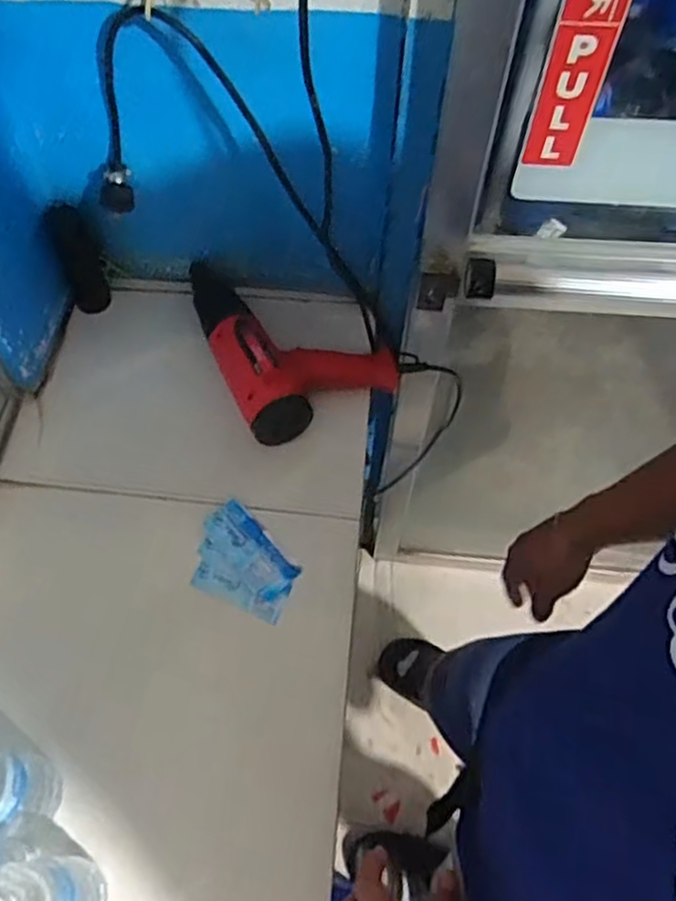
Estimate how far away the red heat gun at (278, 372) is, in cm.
90.0
